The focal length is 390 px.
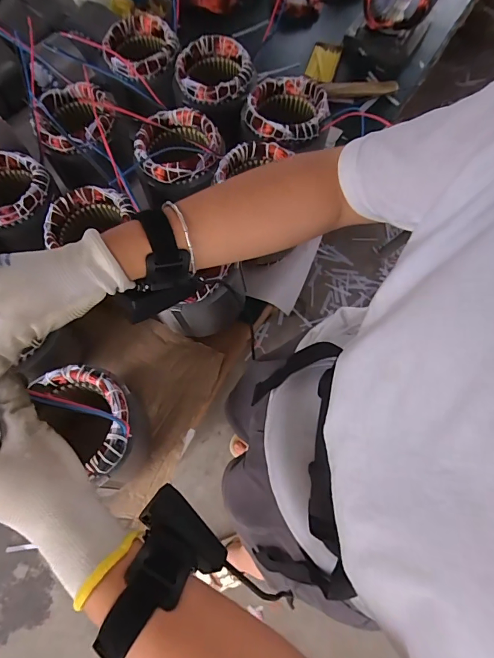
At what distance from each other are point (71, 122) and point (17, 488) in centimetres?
70.5

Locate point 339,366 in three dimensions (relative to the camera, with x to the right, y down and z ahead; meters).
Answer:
(0.068, 0.027, 0.302)

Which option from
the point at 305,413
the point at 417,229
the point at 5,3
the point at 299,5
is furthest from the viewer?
the point at 299,5

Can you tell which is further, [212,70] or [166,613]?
[212,70]

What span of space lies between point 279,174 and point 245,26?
953mm

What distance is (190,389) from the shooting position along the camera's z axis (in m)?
0.627

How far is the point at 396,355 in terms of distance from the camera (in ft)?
0.823

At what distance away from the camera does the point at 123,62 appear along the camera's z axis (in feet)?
2.211

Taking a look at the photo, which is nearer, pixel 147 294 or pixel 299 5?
pixel 147 294

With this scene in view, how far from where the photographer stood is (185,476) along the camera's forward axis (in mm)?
1248

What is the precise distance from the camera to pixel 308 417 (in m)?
0.377

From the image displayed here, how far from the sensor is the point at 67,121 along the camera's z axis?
70.5 cm

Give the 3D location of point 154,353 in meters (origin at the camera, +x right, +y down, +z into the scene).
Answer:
(-0.158, 0.040, 0.653)

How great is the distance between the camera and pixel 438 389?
222mm

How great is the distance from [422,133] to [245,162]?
411 mm

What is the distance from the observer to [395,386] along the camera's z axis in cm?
25.1

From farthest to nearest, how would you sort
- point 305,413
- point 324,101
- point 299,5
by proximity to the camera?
point 299,5, point 324,101, point 305,413

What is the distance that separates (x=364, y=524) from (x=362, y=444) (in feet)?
0.153

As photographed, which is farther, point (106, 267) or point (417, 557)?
point (106, 267)

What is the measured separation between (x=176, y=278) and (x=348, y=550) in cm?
22.9

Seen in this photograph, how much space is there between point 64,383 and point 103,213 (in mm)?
297

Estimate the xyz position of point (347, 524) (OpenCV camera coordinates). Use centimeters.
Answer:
(6.2, 12.2, 25.9)

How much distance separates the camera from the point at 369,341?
27.6cm
